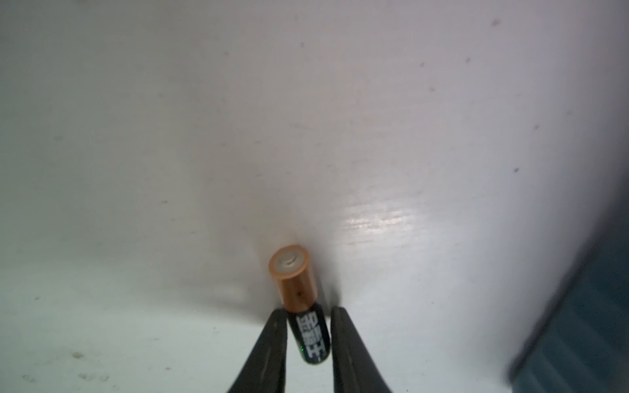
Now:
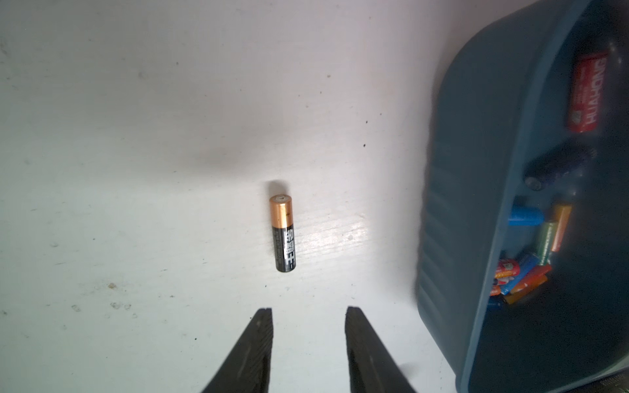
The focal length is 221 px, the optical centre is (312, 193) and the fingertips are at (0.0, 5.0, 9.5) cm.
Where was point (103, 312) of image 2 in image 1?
[69, 384]
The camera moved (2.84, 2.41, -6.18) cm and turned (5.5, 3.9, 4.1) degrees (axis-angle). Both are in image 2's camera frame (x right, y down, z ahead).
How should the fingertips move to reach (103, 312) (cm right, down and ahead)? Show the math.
Match in image 1: (69, 384)
Lens distortion: small
Corrected for the turn = (69, 384) rotated by (-5.5, -3.9, -4.1) degrees = (22, 466)
Disparity in y = 466 - 312 = 154 px
Pixels from centre = 466 - 193 = 273 px
Depth = (focal length * move down - pixels from centre * move ahead) / disparity = (221 * 2.41 - 273 * (-6.18)) / 154 = (532.61 - (-1687.14)) / 154 = 2219.75 / 154 = 14.4 cm
Right of the camera ~ -13.7 cm
Down from the camera ~ 7.3 cm
From the fingertips = (right, down, depth) - fingertips = (-13.7, 7.3, 14.4) - (0.0, 5.0, 9.5) = (-13.7, 2.3, 4.9) cm
Between the fingers? no
